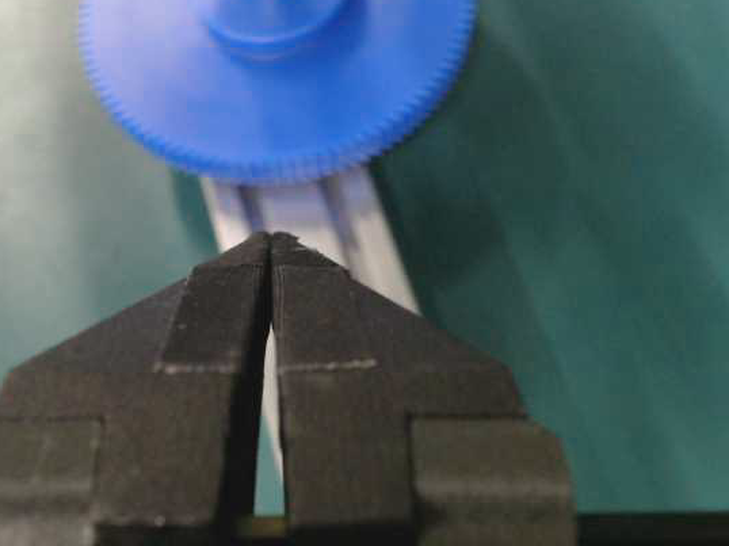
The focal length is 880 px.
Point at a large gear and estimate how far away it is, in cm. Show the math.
Position in the image: (248, 81)
Opposite edges: (80, 39), (468, 39)
Apparent size = 468 - 80 = 388 px
Physical size ~ 14.3 cm
Depth = focal length * physical size / apparent size = 880 * 14.3 / 388 = 32.4 cm
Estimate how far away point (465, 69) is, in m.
0.366
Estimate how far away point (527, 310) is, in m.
0.316
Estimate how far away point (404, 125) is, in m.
0.303
